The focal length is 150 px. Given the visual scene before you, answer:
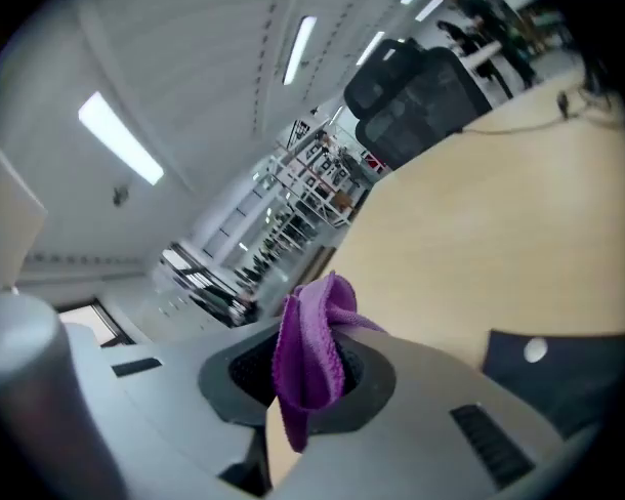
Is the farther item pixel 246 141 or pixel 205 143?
pixel 246 141

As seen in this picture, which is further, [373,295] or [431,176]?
[431,176]

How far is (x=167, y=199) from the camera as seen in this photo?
6.308ft

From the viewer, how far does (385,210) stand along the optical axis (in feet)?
1.455

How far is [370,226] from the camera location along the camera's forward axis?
0.465 m

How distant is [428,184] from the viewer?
32.3 cm

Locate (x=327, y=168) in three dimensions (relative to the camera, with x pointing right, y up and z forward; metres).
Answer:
(0.337, 1.772, 3.129)

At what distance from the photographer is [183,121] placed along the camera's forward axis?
1.249 meters

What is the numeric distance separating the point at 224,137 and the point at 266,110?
1001mm

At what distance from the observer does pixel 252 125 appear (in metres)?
2.521

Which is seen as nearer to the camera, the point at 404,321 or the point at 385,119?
the point at 404,321

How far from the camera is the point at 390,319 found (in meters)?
0.212

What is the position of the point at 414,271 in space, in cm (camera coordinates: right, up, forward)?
(16.7, -3.5, 23.0)

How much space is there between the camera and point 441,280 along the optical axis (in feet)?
0.586

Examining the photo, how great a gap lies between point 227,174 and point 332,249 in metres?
2.832

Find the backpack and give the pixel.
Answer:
(554, 372)

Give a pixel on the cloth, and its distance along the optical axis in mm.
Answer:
(309, 353), 78 mm

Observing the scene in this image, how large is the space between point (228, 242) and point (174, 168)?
2.879 m

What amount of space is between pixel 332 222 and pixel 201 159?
2922 millimetres
